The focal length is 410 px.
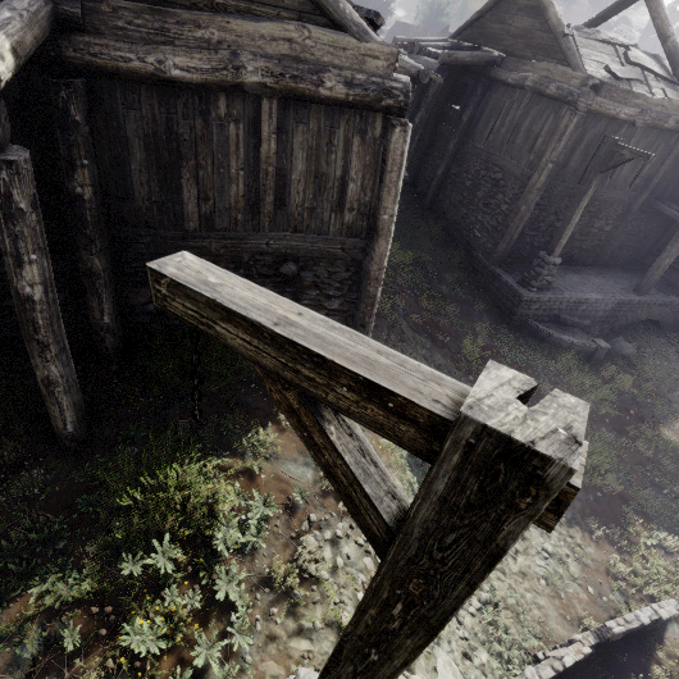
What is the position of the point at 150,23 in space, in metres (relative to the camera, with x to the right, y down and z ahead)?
(-2.41, -4.00, 5.05)

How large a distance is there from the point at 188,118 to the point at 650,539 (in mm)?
12918

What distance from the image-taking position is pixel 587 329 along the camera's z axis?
611 inches

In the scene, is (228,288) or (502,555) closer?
(502,555)

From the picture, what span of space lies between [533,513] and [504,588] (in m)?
8.72

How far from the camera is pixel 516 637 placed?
24.7ft

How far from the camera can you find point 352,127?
20.8 feet

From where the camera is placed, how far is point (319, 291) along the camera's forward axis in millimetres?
7935

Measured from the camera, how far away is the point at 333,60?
5.76 meters

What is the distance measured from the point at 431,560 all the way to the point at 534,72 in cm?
1727

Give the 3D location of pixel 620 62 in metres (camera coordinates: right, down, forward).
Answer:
(8.88, -8.83, 13.66)

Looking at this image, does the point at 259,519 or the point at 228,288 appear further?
the point at 259,519

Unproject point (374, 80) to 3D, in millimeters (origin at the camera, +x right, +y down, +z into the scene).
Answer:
(488, -3774, 6005)

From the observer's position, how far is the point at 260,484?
6.03m

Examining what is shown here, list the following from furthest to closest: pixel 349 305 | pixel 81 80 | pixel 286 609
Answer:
pixel 349 305 → pixel 81 80 → pixel 286 609

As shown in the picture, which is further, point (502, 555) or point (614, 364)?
point (614, 364)

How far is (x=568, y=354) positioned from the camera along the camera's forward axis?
14.2 meters

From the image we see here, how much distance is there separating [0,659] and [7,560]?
3.26ft

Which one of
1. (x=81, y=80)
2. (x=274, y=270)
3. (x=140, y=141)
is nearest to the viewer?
(x=81, y=80)

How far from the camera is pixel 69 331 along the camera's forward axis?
7.12 meters

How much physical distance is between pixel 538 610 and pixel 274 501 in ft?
19.3

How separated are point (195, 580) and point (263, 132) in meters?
6.09

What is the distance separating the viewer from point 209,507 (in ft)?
18.2
